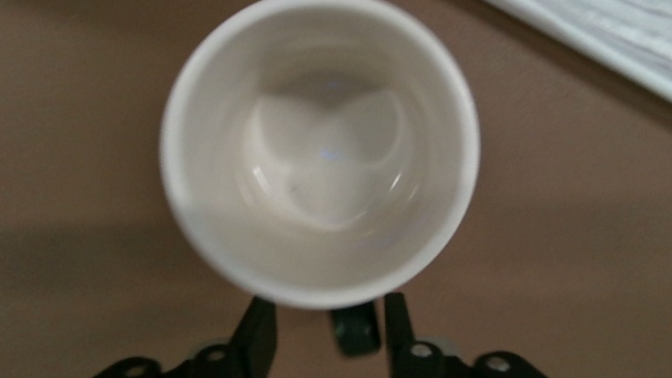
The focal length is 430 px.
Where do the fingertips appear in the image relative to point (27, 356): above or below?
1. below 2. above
2
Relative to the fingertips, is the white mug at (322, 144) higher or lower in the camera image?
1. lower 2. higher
2
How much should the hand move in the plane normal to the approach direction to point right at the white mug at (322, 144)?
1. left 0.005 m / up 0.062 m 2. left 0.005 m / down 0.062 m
1
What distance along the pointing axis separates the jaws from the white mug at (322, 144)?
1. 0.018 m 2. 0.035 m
2
